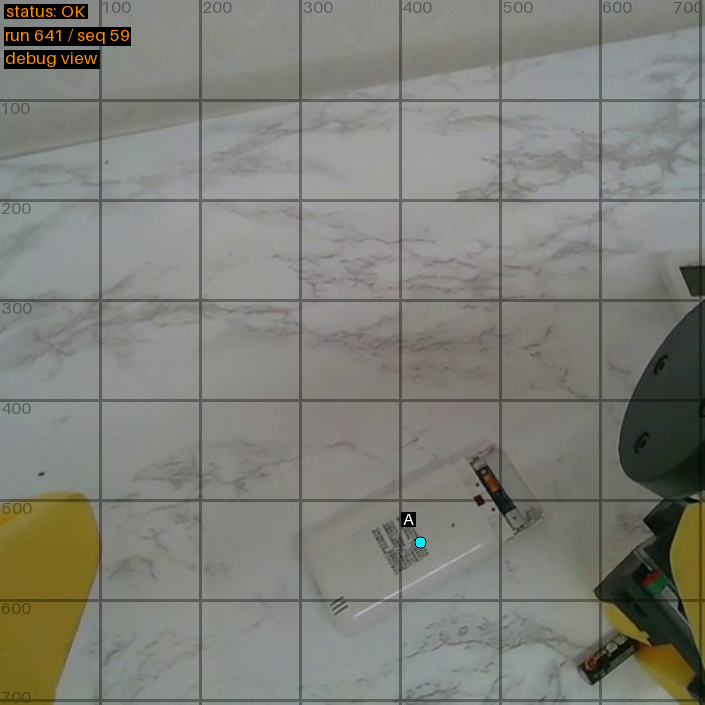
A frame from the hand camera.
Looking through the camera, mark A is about 300 mm away.
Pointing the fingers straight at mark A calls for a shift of 17 mm to the right and 163 mm down.
